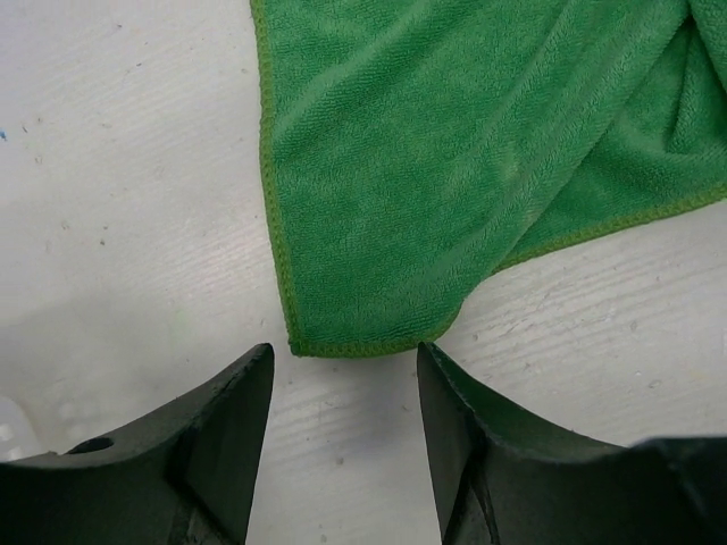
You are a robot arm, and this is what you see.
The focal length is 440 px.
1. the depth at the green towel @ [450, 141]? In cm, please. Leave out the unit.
17.1
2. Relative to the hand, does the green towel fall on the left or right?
right
